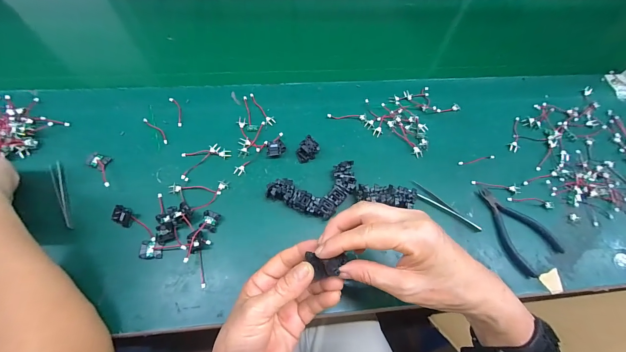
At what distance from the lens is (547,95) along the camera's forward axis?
18.99 inches

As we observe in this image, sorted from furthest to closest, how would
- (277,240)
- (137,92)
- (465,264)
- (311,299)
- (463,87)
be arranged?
(463,87)
(137,92)
(277,240)
(311,299)
(465,264)

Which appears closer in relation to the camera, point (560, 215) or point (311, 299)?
point (311, 299)

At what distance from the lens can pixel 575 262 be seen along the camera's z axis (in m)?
0.355

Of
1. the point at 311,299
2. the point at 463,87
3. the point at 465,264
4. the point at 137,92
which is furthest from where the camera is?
the point at 463,87

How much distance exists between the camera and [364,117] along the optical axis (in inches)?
16.86

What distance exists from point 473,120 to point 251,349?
45.0cm

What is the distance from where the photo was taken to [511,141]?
1.412ft

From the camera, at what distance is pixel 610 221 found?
14.97 inches

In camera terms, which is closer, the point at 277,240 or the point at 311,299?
the point at 311,299

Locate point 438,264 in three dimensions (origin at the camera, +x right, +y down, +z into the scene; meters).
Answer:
(0.095, 0.067, 0.208)

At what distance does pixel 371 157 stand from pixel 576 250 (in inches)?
11.48

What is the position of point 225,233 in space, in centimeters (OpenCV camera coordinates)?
(-11.0, 7.3, 34.7)

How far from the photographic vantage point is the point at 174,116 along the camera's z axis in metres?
0.419

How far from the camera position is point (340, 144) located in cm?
41.2

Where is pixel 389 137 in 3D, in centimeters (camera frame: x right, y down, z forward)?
(11.7, -5.9, 42.0)

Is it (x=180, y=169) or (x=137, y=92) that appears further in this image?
(x=137, y=92)

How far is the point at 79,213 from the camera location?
35.1 cm

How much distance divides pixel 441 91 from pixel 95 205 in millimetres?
539

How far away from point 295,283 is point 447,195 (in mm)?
259

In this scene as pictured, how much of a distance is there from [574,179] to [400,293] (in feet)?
1.204

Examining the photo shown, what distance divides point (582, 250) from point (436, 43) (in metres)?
1.305

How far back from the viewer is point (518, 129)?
0.438 m
